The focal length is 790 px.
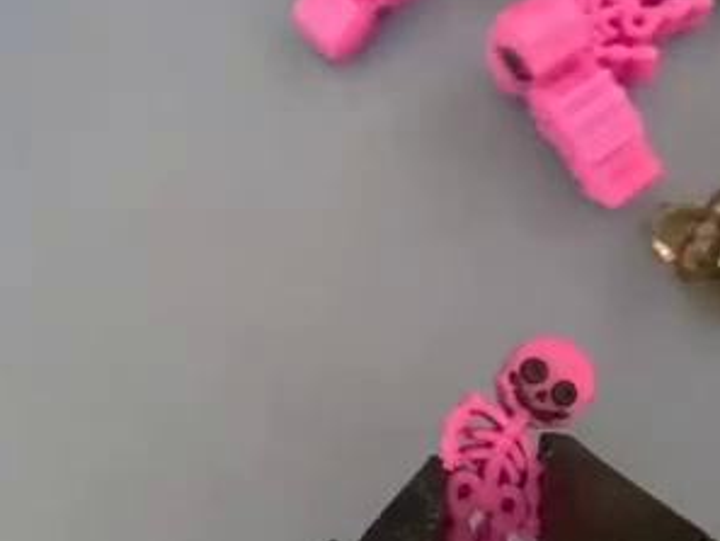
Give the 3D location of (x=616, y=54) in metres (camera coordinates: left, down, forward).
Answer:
(-0.040, -0.034, 0.125)

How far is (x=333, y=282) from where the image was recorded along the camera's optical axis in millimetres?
135

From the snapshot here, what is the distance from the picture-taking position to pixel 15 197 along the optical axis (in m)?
0.146

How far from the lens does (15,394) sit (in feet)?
0.459

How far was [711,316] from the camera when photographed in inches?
4.89

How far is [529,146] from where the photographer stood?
0.438ft

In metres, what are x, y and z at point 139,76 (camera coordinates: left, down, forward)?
(0.039, -0.034, 0.146)

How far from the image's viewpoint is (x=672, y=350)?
12.4 cm

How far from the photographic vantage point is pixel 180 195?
141 millimetres

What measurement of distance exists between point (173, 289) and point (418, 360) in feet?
0.146

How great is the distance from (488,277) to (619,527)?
6.1cm

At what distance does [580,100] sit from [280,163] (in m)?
0.052

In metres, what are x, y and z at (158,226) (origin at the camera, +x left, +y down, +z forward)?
(0.035, -0.007, 0.141)

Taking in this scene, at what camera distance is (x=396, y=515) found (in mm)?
80

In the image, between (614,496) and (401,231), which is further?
(401,231)

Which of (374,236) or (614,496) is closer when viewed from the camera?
(614,496)

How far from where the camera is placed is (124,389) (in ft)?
0.450

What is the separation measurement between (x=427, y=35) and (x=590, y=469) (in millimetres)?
80

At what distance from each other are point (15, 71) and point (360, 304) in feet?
0.254

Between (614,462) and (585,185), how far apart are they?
0.045m

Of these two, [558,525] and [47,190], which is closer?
[558,525]
